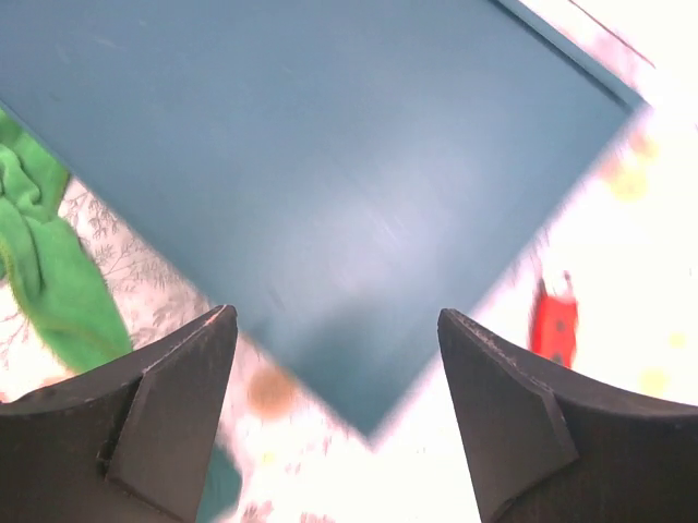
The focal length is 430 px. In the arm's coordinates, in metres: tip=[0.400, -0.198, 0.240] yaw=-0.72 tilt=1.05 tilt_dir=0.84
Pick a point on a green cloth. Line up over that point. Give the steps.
Green cloth: at (59, 288)
Where the gripper would land: (335, 323)
Error right in the picture: about -0.228 m
Error up in the picture: about 0.032 m
Picture right, in the arm's axes = (cos(yaw), sin(yaw)) = (cos(-0.72), sin(-0.72)) = (0.752, -0.659)
Picture up, in the arm's axes = (-sin(yaw), cos(yaw)) = (0.659, 0.752)
Move = error right * picture right + error up * picture up = -0.228 * (0.752, -0.659) + 0.032 * (0.659, 0.752) = (-0.150, 0.174) m
Target = tip + move = (0.400, -0.198) + (-0.150, 0.174) = (0.250, -0.024) m
Length of the move = sqrt((-0.150)^2 + 0.174^2) = 0.230 m
Lined up to begin with (within 0.02 m)? 0.230 >= 0.02, so no
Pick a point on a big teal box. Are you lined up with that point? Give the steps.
Big teal box: at (343, 163)
Where the gripper would land: (335, 323)
Error right in the picture: about 0.003 m
Error up in the picture: about 0.081 m
Picture right, in the arm's axes = (cos(yaw), sin(yaw)) = (cos(-0.72), sin(-0.72)) = (0.752, -0.659)
Picture up, in the arm's axes = (-sin(yaw), cos(yaw)) = (0.659, 0.752)
Move = error right * picture right + error up * picture up = 0.003 * (0.752, -0.659) + 0.081 * (0.659, 0.752) = (0.056, 0.059) m
Target = tip + move = (0.400, -0.198) + (0.056, 0.059) = (0.456, -0.139) m
Length of the move = sqrt(0.056^2 + 0.059^2) = 0.081 m
Lined up (within 0.02 m)? 0.081 >= 0.02, so no
